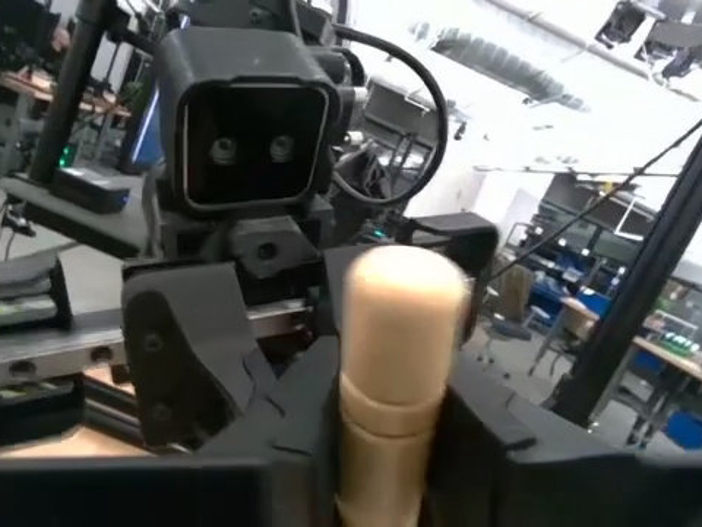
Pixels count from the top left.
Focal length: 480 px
### I need the actual distance from the wooden handle located at (395, 410) to pixel (72, 450), not the on-screen one. Give it in centimetres.
57.4

### I need the actual distance from pixel (60, 106) to pixel (167, 407), not the on-screen one. Give it in centimetres.
94.6

### I need the actual distance from pixel (269, 110) to pixel (79, 390), not the on-screen one. Give it in centimetres.
10.5

